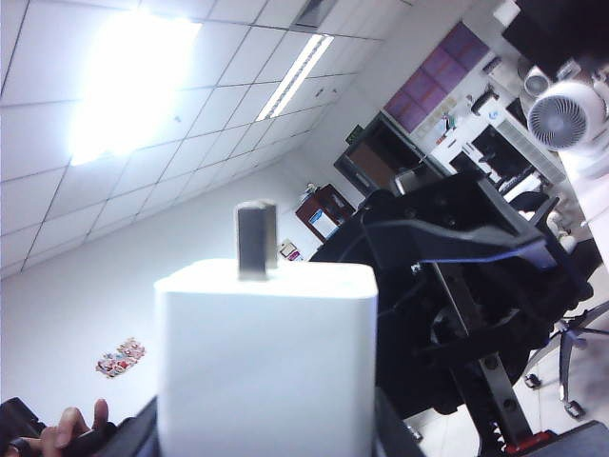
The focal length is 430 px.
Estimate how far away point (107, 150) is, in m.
3.212
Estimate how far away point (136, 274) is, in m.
4.266
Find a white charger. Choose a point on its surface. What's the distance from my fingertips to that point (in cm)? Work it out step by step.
Where the fingertips would meet: pixel (269, 395), depth ≈ 9.6 cm
White charger: pixel (265, 358), depth ≈ 8.3 cm
Forward = object depth - fingertip depth = 8.3 - 9.6 = -1.3 cm
Right of the fingertips ≈ 0.0 cm
Down from the fingertips ≈ -1.2 cm
Straight-line distance = √(forward² + right² + down²) = √((-1.3)² + 0.0² + (-1.2)²) = 1.8 cm
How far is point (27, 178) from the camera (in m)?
2.799
